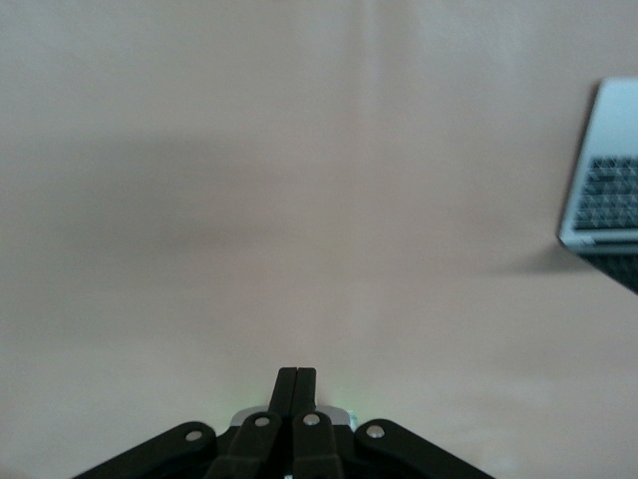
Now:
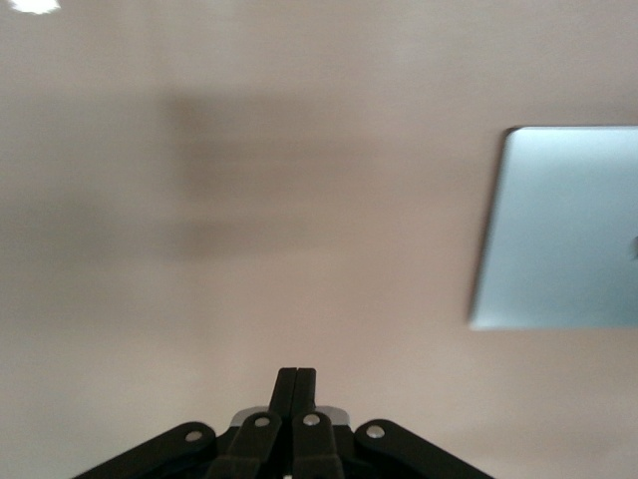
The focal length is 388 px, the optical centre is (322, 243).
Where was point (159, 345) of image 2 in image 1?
[310, 265]
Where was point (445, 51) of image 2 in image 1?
[559, 23]
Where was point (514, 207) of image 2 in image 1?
[599, 142]
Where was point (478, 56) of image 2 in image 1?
[582, 26]
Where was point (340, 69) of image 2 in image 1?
[483, 36]
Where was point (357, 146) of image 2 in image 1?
[488, 95]
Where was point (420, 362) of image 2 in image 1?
[515, 278]
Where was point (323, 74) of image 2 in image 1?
[471, 40]
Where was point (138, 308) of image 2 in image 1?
[299, 231]
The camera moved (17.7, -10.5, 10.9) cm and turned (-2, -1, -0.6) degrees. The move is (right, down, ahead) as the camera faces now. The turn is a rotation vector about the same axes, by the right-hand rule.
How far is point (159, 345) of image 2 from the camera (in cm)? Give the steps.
In image 1: (310, 265)
Lens distortion: small
With the camera's turn undone = (310, 265) rotated by (2, 1, 0.6) degrees = (317, 251)
Shift in x = 317 - 159 = 158 px
Pixels from centre = 317 - 322 = -5 px
Depth = (focal length * move right - pixels from centre * move ahead) / shift = (388 * 17.7 - (-5) * 10.9) / 158 = (6867.6 - (-54.5)) / 158 = 6922.1 / 158 = 43.8 cm
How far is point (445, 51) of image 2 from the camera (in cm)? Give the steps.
In image 1: (559, 23)
Lens distortion: small
With the camera's turn undone = (559, 23) rotated by (2, 1, 0.6) degrees = (576, 5)
Shift in x = 576 - 445 = 131 px
Pixels from centre = 576 - 322 = 254 px
Depth = (focal length * move right - pixels from centre * move ahead) / shift = (388 * 17.7 - 254 * 10.9) / 131 = (6867.6 - 2768.6) / 131 = 4099 / 131 = 31.3 cm
